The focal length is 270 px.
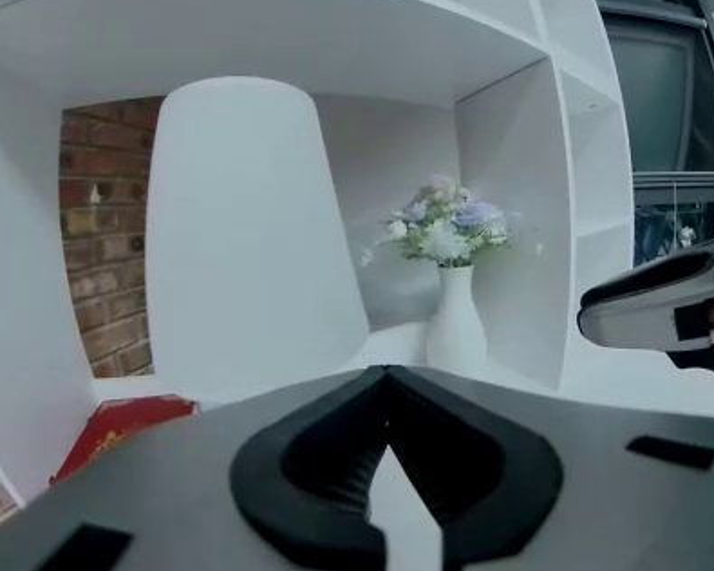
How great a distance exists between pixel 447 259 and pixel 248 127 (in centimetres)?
34.3

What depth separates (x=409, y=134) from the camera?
67.3 centimetres

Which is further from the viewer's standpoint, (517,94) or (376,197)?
(376,197)

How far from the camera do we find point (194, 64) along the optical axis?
24.0 cm

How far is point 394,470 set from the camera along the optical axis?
30.4 centimetres

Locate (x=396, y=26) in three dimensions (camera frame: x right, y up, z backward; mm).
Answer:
(38, 271, -205)

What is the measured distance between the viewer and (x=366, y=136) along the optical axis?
0.711m

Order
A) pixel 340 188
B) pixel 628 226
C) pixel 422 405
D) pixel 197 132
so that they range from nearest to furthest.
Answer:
pixel 422 405 < pixel 197 132 < pixel 628 226 < pixel 340 188

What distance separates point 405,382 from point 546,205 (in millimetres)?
359

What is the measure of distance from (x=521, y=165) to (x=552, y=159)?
53mm

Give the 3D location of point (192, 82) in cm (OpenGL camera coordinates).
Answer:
(-23.6, 26.5, -28.1)

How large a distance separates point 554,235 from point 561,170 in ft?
0.301

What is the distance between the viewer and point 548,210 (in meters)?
0.318

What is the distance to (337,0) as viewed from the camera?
0.165 meters

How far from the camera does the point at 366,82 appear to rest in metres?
0.339

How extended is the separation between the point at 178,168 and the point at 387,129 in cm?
70.2

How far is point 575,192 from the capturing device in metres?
0.466

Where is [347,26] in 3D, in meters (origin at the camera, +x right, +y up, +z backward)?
(-0.016, 0.266, -0.204)

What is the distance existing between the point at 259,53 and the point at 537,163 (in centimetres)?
40.0

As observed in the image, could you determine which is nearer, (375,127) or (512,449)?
(512,449)

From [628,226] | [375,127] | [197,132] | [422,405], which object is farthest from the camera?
[375,127]

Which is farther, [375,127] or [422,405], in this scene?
[375,127]

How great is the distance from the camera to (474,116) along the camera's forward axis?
1.285ft
